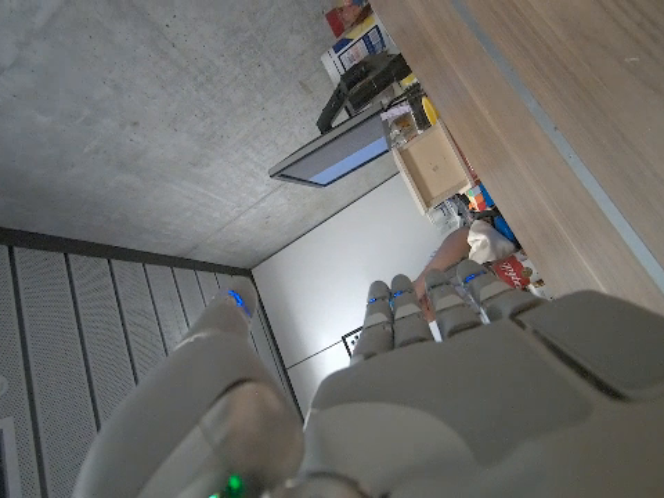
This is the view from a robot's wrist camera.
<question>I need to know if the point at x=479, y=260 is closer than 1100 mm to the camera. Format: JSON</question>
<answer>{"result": true}</answer>
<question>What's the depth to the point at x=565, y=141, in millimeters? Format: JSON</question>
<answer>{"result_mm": 266}</answer>
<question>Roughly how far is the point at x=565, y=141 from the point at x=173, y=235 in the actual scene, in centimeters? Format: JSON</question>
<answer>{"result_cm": 194.3}</answer>
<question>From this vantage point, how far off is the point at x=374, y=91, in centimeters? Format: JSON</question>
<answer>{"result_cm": 71.8}</answer>
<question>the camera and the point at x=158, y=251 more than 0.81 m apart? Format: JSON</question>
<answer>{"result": true}</answer>
